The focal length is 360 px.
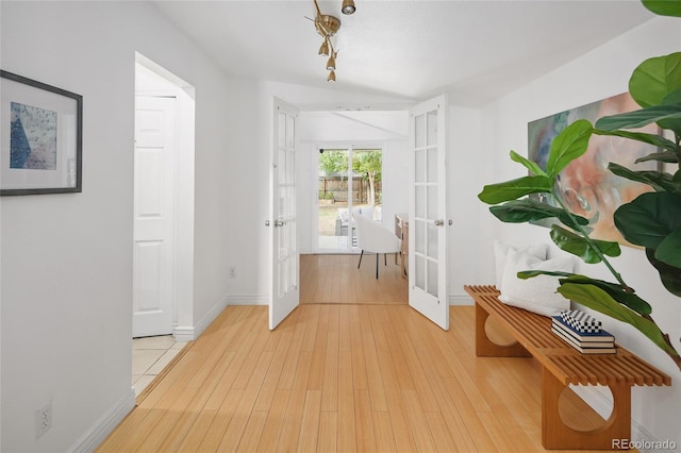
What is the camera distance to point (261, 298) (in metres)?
3.93

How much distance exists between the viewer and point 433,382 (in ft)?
7.70

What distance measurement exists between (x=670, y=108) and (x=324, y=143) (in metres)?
6.48

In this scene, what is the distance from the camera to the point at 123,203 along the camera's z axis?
6.56 ft

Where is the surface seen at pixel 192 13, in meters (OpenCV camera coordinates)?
(-0.99, -1.42, 2.40)

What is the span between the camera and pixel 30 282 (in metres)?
1.40

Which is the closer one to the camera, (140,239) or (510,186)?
(510,186)

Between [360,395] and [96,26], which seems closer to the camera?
[96,26]

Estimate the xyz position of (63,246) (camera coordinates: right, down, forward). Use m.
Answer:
(-1.20, 0.09, 1.56)

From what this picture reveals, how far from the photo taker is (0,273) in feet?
4.16

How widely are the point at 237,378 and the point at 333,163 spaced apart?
5276 millimetres

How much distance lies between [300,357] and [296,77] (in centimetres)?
262

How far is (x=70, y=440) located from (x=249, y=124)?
306 cm

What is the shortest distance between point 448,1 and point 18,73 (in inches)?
78.2

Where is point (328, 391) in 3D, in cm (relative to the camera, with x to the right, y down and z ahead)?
(-8, 103, 223)

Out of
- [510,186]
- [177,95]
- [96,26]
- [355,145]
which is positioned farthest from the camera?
[355,145]

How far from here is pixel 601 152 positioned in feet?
6.75

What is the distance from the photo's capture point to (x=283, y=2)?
217 cm

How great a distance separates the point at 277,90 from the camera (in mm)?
3852

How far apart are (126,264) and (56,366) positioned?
0.63 metres

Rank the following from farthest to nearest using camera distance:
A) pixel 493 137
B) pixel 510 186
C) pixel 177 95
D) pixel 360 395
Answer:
pixel 493 137
pixel 177 95
pixel 360 395
pixel 510 186

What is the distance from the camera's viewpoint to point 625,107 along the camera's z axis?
1913 mm

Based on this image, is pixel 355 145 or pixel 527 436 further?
pixel 355 145
